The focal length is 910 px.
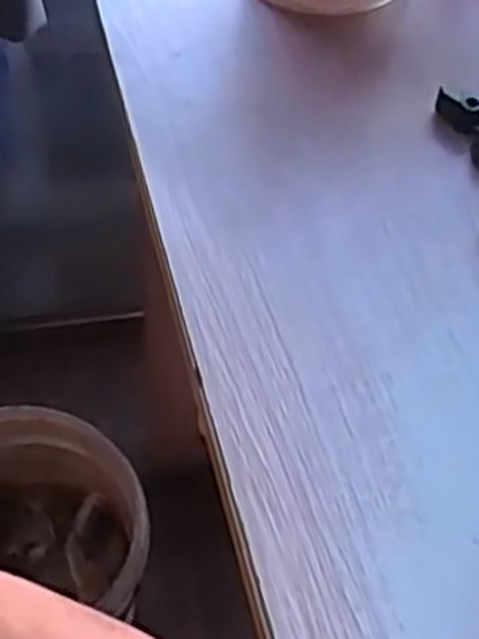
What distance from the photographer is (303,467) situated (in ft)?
1.332

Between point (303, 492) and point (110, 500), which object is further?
point (110, 500)

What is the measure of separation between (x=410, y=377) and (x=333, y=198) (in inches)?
4.73

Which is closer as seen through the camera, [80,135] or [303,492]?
[303,492]

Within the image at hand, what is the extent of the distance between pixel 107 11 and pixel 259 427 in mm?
297

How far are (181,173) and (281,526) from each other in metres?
0.210

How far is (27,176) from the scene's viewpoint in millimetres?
1435

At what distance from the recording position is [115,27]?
56.0 centimetres

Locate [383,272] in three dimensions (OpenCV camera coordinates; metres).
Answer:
(0.075, -0.025, 0.469)

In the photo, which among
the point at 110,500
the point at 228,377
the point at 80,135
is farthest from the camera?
the point at 80,135

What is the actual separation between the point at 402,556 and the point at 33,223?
1186mm

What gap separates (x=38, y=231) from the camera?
1481 mm

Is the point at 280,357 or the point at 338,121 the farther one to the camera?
the point at 338,121

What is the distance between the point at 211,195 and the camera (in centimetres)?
49.5

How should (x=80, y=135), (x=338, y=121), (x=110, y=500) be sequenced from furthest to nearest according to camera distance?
1. (x=80, y=135)
2. (x=110, y=500)
3. (x=338, y=121)

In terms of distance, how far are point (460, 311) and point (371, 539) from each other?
13.2 cm

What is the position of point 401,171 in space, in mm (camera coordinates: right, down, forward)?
(94, -85, 519)

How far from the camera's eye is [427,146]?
538 millimetres

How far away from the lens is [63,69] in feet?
3.557

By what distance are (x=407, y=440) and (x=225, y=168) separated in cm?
18.8

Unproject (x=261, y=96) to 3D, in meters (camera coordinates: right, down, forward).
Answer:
(0.013, -0.134, 0.540)

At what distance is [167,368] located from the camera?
1.235 m

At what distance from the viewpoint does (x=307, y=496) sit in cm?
39.9
